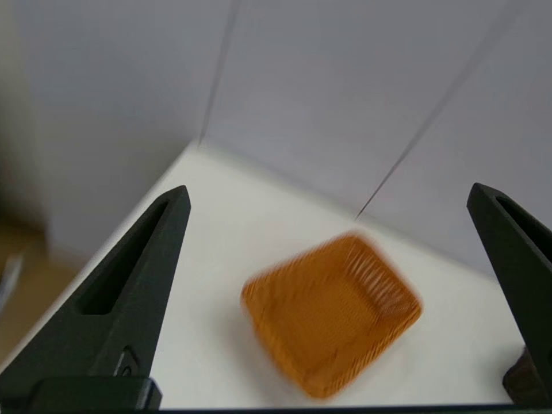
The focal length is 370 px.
<question>Distance of the orange basket at pixel (330, 313) from the lens?</question>
<answer>Approximately 677mm.</answer>
<question>Tell me the distance between the orange basket at pixel (330, 313) and the dark brown basket at pixel (520, 382).</question>
<answer>Looks like 385mm.</answer>
<question>Can I get the width of the orange basket at pixel (330, 313)?</question>
<answer>roughly 203mm</answer>
<question>How far from the camera would you say the dark brown basket at pixel (520, 382) is?</question>
<answer>I'd say 695mm.</answer>
